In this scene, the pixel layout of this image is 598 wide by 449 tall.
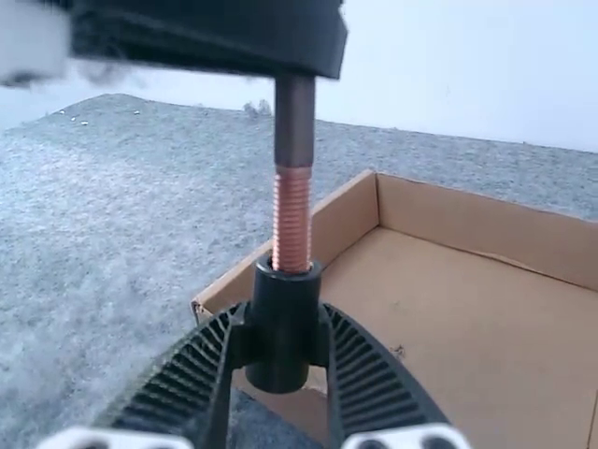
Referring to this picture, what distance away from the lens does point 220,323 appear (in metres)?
0.109

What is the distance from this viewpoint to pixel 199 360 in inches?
3.69

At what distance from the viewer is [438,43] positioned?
36.8 centimetres

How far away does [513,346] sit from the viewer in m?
0.191

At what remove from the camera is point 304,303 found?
0.347 feet

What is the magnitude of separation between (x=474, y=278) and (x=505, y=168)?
14.4cm

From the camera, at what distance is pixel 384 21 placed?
1.253 ft

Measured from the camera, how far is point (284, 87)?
0.295 ft

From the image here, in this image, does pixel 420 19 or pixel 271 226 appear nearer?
pixel 271 226

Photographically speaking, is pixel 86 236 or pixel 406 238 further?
pixel 86 236

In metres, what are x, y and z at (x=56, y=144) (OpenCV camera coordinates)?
(-0.283, -0.091, 0.475)

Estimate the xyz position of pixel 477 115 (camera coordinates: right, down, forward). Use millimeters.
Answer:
(152, -99, 380)

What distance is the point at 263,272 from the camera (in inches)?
4.14

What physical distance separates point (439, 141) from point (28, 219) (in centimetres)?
35.5

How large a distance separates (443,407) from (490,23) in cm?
30.6

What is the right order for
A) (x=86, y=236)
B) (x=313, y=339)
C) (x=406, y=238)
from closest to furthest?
(x=313, y=339) → (x=406, y=238) → (x=86, y=236)

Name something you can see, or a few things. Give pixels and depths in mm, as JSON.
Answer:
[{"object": "black sleeve", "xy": [281, 299], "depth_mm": 104}]

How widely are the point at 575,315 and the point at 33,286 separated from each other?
303mm
